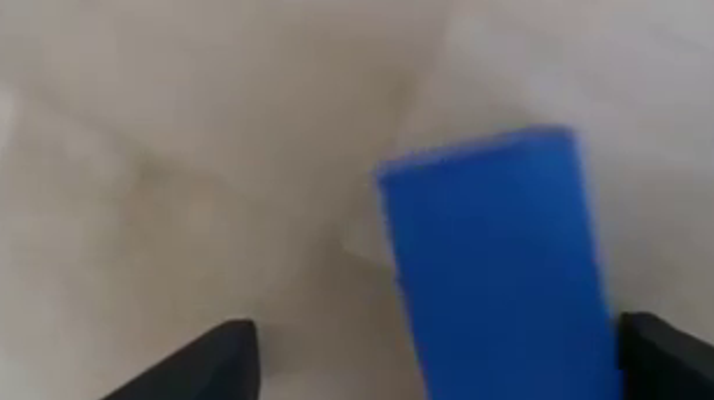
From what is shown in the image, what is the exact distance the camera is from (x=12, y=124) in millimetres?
105

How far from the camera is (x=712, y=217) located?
103 mm

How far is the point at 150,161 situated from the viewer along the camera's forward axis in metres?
0.10

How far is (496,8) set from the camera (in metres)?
0.10

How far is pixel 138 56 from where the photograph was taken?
103 millimetres

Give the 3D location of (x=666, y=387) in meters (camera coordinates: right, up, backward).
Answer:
(0.037, -0.022, -0.088)

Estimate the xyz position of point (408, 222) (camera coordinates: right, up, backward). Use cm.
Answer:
(0.6, -0.3, -9.2)

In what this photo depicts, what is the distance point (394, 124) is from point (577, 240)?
0.096 ft

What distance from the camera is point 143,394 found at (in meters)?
0.08

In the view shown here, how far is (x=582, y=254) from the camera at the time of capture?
3.58 inches

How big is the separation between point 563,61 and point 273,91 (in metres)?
0.04

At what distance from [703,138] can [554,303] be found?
32 mm

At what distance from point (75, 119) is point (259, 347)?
4.1 cm

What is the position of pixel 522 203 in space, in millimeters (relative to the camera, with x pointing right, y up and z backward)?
(20, 0, -91)

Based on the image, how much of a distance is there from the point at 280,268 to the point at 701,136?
0.06 metres

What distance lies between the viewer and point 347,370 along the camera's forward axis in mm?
109

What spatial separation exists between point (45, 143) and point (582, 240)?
0.240 feet

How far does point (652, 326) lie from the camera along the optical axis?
0.10 metres
